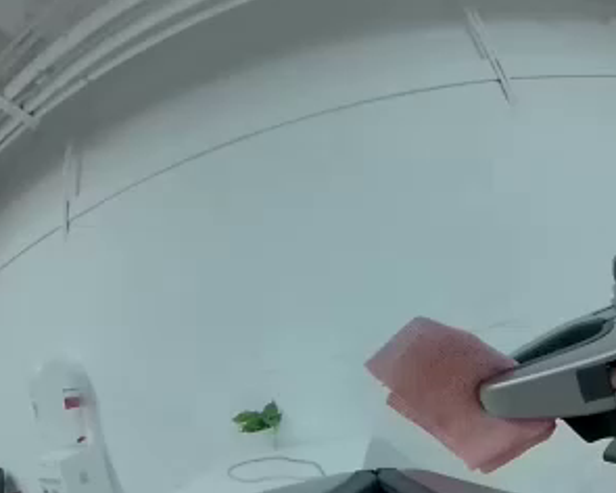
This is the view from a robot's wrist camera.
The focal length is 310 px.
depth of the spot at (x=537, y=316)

999 mm.

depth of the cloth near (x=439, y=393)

173 mm.

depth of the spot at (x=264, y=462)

959 mm.

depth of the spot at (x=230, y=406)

1253 mm.

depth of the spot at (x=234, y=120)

1682 mm.

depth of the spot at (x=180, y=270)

1512 mm.

